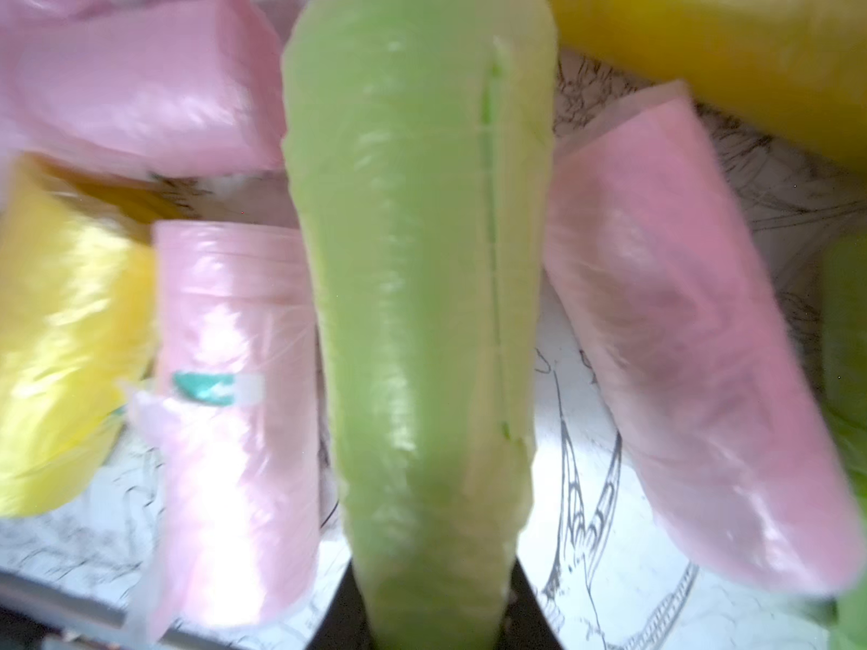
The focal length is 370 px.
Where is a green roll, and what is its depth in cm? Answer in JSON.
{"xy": [420, 84], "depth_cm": 5.4}
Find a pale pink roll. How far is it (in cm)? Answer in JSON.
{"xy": [659, 276], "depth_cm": 9.8}
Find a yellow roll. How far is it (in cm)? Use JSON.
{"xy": [63, 342], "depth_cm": 12.9}
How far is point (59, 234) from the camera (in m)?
0.118
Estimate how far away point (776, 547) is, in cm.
10.1
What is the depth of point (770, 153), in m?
0.130
